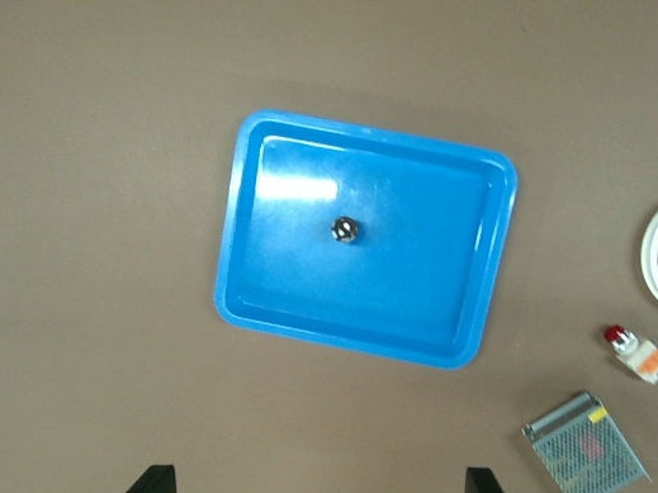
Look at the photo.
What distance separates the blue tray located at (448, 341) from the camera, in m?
0.627m
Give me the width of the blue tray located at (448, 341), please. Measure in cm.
33.3cm
